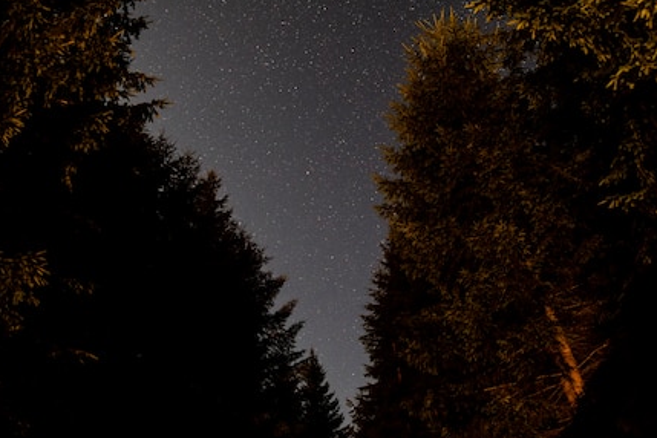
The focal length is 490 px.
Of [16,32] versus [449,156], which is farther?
[449,156]

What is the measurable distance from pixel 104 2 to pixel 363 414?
2022 cm

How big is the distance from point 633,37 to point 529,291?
469cm

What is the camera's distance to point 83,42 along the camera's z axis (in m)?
5.92

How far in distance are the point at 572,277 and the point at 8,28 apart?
29.2 ft

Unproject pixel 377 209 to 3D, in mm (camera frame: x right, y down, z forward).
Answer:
(1083, -237, 11038)

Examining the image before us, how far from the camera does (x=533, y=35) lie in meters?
5.54

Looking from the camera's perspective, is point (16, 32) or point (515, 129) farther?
point (515, 129)

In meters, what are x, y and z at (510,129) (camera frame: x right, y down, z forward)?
(3.28, -1.63, 8.98)

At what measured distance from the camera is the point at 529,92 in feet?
26.0

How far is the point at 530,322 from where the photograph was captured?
8.59m

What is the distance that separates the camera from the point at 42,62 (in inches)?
215

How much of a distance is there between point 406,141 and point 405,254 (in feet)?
8.36

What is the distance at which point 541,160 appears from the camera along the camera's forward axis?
8596 mm

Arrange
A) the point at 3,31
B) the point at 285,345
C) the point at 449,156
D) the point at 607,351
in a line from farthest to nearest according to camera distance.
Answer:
the point at 285,345 > the point at 449,156 > the point at 607,351 > the point at 3,31

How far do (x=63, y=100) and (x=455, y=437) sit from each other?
876 centimetres

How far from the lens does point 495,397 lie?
29.5 feet

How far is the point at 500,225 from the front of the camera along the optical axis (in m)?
8.39

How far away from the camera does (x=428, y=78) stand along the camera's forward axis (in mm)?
10971

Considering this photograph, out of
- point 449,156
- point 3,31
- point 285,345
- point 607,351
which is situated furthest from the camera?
point 285,345

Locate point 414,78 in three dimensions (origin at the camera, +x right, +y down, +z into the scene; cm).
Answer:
(197, -324, 1130)

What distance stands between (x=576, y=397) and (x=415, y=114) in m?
6.11

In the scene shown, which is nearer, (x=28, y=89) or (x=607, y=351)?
(x=28, y=89)
